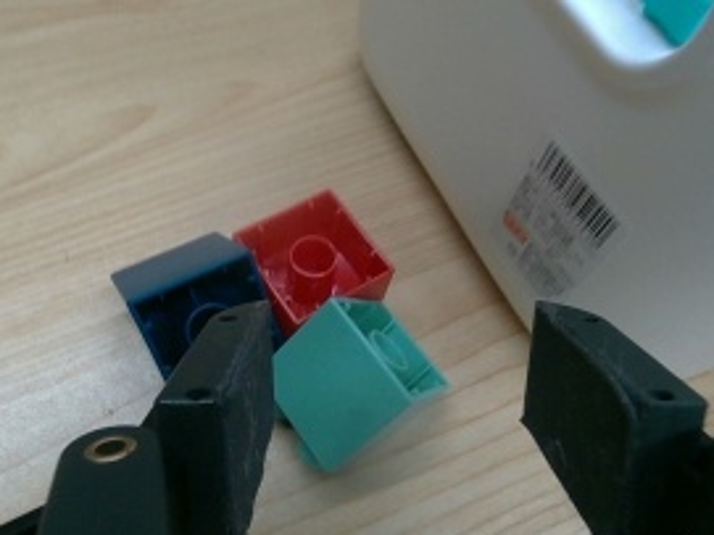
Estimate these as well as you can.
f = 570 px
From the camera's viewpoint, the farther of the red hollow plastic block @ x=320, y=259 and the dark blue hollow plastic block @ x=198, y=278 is the red hollow plastic block.
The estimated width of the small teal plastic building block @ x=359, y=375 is 3.8 cm.
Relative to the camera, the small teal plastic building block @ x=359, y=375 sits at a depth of 13.1 cm.
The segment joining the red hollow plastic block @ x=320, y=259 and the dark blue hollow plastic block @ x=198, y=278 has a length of 3.6 cm.
